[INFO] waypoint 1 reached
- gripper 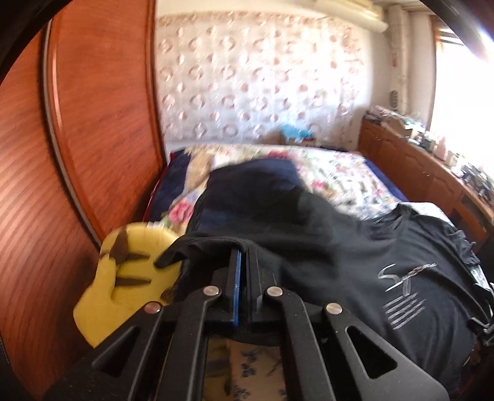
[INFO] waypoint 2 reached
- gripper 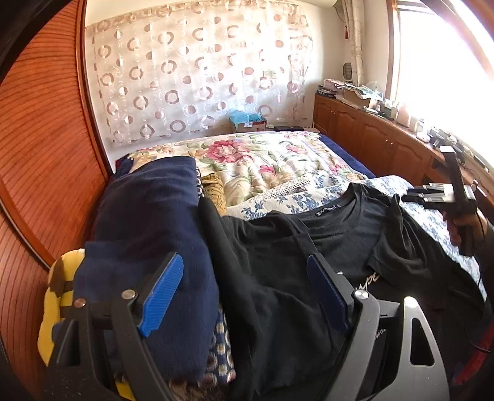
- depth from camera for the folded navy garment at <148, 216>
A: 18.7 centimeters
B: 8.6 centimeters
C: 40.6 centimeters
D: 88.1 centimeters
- A
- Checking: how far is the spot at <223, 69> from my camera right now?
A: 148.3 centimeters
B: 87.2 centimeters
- A
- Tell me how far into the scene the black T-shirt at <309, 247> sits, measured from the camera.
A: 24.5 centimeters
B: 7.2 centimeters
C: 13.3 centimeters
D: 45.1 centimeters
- A
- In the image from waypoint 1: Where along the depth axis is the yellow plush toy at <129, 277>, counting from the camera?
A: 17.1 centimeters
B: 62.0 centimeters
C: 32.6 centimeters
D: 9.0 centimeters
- C
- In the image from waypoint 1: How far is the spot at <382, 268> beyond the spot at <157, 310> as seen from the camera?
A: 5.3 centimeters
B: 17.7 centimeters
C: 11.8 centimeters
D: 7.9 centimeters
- B
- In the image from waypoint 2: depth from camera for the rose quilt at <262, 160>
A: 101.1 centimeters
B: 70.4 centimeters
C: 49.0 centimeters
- A
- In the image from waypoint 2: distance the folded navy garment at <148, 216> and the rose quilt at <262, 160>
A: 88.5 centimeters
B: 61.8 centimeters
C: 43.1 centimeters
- A
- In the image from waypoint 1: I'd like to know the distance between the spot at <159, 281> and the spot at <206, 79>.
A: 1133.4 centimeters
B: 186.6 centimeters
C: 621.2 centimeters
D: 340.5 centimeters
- B
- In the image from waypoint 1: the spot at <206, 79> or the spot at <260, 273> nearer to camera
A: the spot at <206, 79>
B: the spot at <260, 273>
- B
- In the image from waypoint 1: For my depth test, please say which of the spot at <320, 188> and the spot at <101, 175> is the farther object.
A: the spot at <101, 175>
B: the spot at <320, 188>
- B
